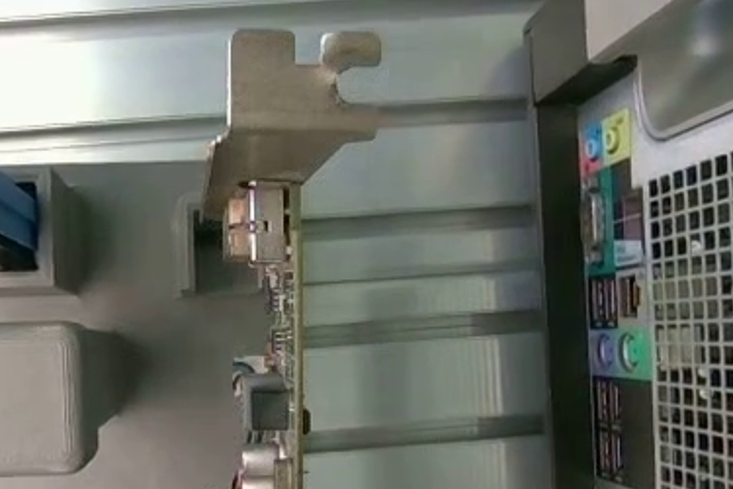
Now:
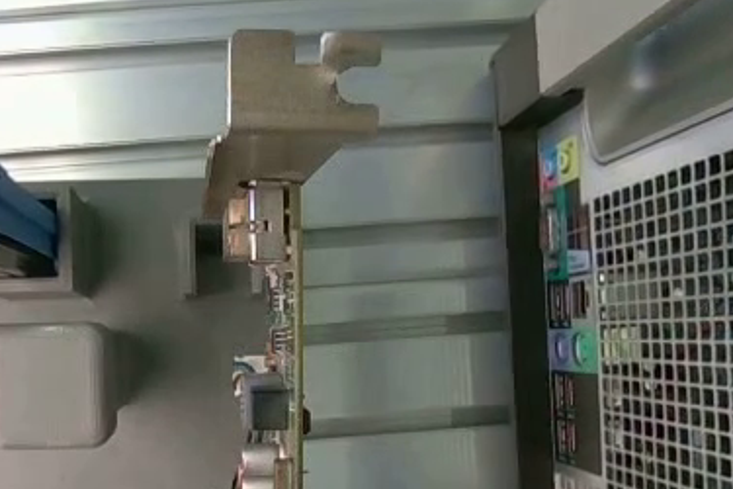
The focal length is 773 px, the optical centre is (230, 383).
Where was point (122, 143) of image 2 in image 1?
[116, 122]
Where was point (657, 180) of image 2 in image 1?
[732, 157]
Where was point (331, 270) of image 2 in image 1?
[340, 265]
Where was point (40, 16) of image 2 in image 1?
out of view
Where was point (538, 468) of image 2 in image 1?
[576, 485]
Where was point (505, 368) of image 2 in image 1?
[537, 373]
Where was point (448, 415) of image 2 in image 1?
[474, 425]
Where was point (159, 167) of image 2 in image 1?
[153, 149]
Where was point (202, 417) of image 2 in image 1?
[201, 428]
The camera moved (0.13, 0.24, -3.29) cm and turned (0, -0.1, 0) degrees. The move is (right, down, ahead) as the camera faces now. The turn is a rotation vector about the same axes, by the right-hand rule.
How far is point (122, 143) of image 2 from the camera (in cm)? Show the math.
Same point in image 1: (116, 122)
Lens distortion: small
Without the rotation = (116, 122) rotated by (0, 0.1, 0) degrees = (117, 122)
Disparity in y = 122 - 143 = -21 px
Pixels from centre = 122 - 383 = -261 px
Depth = (focal length * move down - pixels from centre * move ahead) / disparity = (773 * 0.24 - (-261) * (-3.29)) / (-21) = (185.52 - 858.69) / (-21) = -673.17 / (-21) = 32.1 cm
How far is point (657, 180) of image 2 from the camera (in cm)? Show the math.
Same point in image 1: (732, 157)
Lens distortion: small
Without the rotation = (732, 157) rotated by (0, 0.1, 0) degrees = (734, 157)
Disparity in x = 734 - 657 = 77 px
Pixels from centre = 734 - 230 = 504 px
Depth = (focal length * move right - pixels from centre * move ahead) / disparity = (773 * 0.13 - 504 * (-3.29)) / 77 = (100.49 - (-1658.16)) / 77 = 1758.65 / 77 = 22.8 cm
